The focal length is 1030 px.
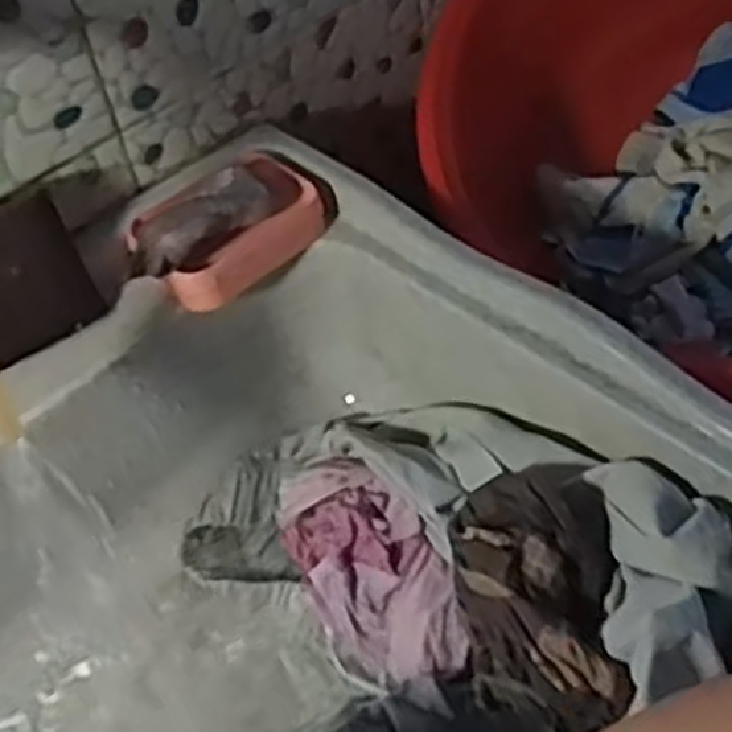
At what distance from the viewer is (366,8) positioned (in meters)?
0.84

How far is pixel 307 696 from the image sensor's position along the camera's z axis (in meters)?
0.73

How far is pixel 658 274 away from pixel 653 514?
0.899 ft

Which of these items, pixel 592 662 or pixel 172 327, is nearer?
pixel 592 662

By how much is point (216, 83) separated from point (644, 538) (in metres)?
0.45

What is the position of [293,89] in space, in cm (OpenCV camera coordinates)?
(-5.6, -22.4, 83.5)

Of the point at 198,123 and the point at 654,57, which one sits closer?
the point at 198,123

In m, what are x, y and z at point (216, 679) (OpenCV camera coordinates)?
(-0.096, 0.209, 0.743)

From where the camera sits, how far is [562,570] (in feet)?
2.06

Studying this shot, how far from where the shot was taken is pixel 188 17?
729 mm

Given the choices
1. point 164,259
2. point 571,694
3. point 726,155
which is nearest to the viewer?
point 571,694

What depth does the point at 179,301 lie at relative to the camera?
0.74m

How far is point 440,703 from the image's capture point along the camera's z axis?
0.67 meters

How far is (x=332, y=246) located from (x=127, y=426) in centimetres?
18.8

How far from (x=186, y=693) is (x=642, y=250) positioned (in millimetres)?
469

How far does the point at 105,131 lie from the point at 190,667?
375 mm

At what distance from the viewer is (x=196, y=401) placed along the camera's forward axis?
2.579ft

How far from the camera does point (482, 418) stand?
2.401 feet

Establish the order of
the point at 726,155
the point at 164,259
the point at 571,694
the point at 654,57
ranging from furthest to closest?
1. the point at 654,57
2. the point at 726,155
3. the point at 164,259
4. the point at 571,694

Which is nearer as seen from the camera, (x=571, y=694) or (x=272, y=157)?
(x=571, y=694)

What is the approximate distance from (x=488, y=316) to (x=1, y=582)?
0.36 metres

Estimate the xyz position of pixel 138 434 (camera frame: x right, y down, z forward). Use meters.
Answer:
(-0.154, 0.045, 0.765)

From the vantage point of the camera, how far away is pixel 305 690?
73.3 centimetres
